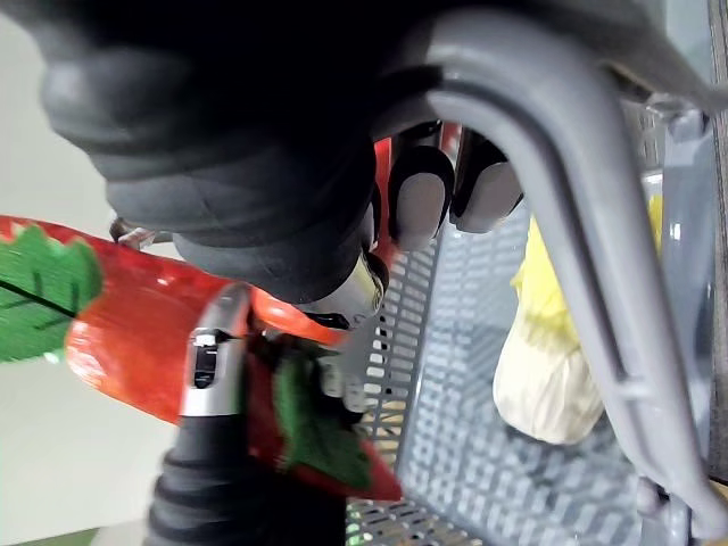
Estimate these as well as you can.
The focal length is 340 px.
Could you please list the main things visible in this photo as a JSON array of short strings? ["black and silver robotic hand", "shiny packet with leaf shapes", "perforated basket", "basket handle", "vegetable-like object"]
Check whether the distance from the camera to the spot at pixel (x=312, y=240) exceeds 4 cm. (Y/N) Y
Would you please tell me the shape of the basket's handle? A curved, bent bar
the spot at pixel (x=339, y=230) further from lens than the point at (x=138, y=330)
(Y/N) N
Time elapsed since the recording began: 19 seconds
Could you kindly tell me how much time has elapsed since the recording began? 19 seconds have elapsed since the recording began.
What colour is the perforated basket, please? Grey
